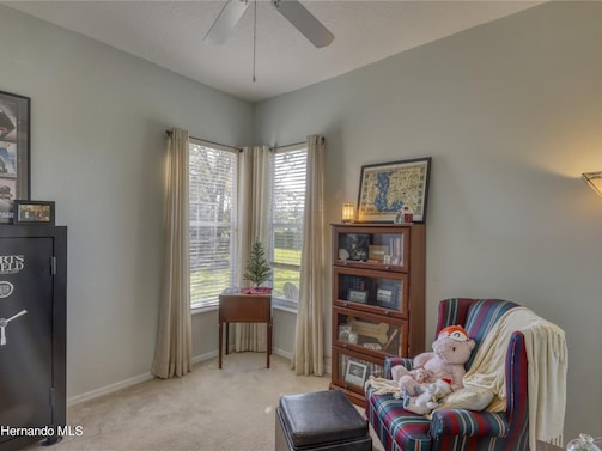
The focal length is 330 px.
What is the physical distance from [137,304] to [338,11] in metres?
2.91

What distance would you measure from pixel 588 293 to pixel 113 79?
3828 millimetres

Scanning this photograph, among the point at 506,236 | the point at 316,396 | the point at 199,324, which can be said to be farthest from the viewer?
the point at 199,324

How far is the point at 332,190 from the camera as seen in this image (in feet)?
11.2

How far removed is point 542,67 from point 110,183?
3346 mm

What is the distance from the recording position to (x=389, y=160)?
3.05 metres

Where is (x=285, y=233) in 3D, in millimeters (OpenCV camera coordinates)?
(-188, 94, 3772)

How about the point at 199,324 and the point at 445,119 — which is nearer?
the point at 445,119

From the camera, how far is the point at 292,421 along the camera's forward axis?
174 cm

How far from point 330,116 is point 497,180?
5.34 feet

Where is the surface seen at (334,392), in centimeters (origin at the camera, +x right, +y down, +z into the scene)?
(20, 103, 207)

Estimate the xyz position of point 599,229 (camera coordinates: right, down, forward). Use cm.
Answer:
(179, 2, 216)

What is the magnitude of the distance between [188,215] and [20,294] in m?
1.51

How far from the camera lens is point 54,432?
2088 mm

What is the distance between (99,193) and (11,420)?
1668mm

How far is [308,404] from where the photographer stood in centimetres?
190

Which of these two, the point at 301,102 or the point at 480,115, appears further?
the point at 301,102

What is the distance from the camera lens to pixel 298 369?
10.8 feet

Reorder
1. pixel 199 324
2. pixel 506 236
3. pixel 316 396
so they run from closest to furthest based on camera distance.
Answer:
pixel 316 396
pixel 506 236
pixel 199 324

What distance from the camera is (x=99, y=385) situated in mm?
2711

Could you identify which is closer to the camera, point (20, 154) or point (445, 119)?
point (20, 154)

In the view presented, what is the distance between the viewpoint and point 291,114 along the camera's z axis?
3.73 m

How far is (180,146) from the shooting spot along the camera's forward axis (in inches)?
124
